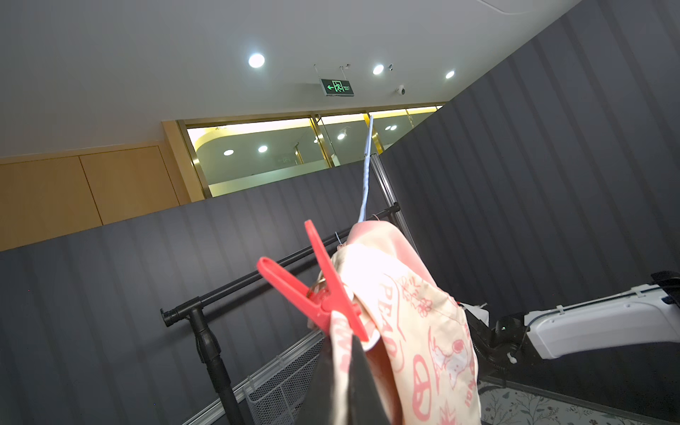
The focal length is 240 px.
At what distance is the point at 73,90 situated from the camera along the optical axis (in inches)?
55.84

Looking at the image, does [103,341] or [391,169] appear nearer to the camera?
[103,341]

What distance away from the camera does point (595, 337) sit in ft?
1.219

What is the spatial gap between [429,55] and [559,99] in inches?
104.96

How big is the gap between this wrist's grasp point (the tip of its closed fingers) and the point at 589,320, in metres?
0.493

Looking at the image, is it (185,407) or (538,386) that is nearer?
(185,407)

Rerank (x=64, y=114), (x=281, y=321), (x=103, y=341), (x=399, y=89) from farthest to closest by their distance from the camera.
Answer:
(x=399, y=89)
(x=64, y=114)
(x=281, y=321)
(x=103, y=341)

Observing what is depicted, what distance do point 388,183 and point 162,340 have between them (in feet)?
2.987

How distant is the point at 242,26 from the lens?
1.524 meters

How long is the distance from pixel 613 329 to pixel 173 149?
8.033 ft

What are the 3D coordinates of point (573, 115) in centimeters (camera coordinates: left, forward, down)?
(-57.1, 58.1, -22.1)

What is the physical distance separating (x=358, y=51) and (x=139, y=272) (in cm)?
233.5

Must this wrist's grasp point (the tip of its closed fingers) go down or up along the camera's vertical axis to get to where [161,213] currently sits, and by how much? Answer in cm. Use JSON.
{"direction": "up", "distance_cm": 4.8}

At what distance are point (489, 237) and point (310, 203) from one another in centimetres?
62.6

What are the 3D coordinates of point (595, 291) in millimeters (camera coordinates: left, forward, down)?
(-686, 638, 199)

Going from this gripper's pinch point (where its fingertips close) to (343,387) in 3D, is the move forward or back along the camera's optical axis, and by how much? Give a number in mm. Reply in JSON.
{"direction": "back", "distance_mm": 27}

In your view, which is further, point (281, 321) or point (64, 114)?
point (64, 114)

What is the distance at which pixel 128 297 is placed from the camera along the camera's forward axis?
541 mm

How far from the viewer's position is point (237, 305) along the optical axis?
2.146ft

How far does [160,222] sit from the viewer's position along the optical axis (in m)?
0.607

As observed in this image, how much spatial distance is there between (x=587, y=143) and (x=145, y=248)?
43.29 inches

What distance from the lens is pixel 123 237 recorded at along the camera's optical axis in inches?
22.10

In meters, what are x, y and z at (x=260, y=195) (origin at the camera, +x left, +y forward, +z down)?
(0.254, 0.765, -0.050)

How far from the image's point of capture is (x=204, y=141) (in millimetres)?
2285

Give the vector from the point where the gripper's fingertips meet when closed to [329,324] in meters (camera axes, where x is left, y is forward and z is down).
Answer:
(0.004, 0.002, -0.007)

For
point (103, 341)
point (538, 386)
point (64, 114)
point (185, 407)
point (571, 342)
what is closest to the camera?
point (571, 342)

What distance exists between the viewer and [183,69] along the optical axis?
5.277 feet
